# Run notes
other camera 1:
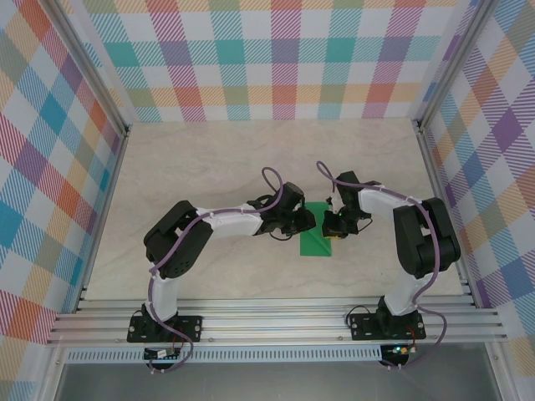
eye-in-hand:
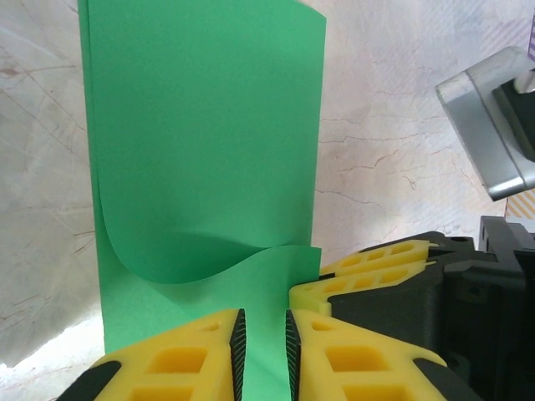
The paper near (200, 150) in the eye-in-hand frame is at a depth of 12 centimetres.
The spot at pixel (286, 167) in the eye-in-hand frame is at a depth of 15 centimetres.
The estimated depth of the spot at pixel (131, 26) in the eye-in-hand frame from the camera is 10 centimetres.
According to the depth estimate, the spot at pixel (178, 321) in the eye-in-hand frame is 12 centimetres from the camera.
